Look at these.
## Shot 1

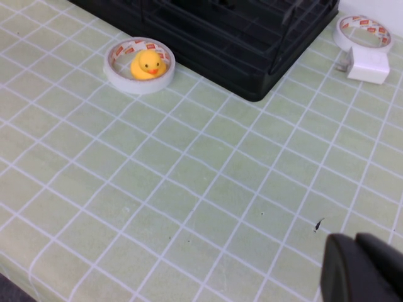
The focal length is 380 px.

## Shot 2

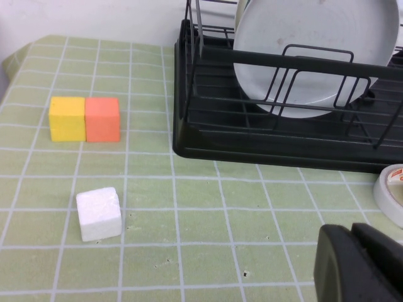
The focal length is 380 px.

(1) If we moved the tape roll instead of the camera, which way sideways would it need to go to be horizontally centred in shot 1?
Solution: Right
